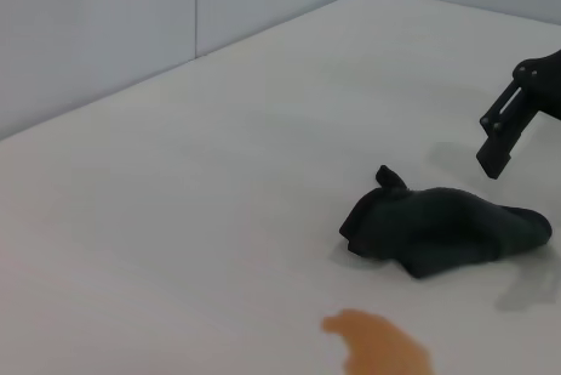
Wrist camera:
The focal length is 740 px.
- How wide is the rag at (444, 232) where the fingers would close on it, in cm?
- 5.8cm, roughly.
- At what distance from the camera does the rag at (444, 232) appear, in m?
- It's about 0.476m away.
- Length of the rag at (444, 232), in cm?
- It measures roughly 11.2cm.
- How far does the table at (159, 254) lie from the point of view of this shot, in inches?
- Roughly 18.5in from the viewpoint.
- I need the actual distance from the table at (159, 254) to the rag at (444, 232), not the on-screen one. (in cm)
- roughly 18.2cm
